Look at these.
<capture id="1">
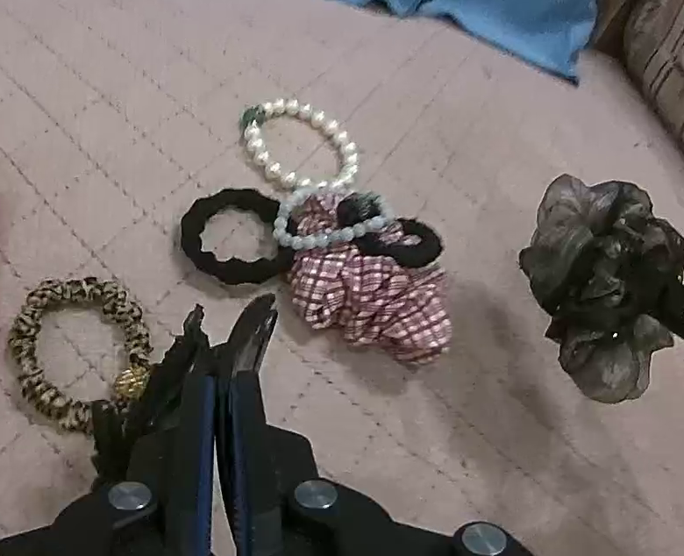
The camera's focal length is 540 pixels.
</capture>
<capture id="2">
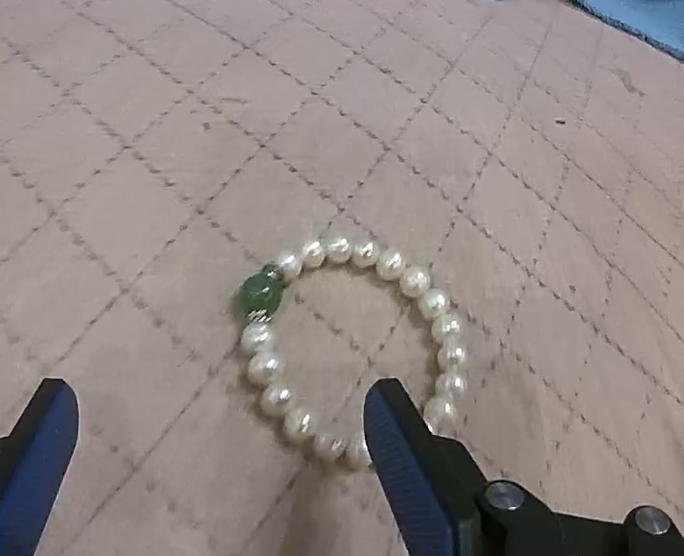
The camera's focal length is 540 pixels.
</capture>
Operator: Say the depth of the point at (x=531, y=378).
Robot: 165 millimeters.
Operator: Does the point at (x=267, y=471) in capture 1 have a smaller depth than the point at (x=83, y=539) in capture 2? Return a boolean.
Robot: True
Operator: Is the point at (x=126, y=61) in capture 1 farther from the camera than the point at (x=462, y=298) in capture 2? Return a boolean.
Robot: True
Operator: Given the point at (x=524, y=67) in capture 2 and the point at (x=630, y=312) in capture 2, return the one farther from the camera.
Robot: The point at (x=524, y=67) in capture 2.
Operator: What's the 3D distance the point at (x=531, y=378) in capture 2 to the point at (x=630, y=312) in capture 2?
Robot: 60 millimeters.
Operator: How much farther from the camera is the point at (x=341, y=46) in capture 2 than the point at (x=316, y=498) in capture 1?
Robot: 131 millimeters.
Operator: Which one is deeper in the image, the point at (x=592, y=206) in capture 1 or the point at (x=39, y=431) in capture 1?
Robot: The point at (x=592, y=206) in capture 1.
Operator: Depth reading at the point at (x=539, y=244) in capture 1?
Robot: 231 millimeters.
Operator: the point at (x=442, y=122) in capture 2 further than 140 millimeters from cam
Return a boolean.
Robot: True
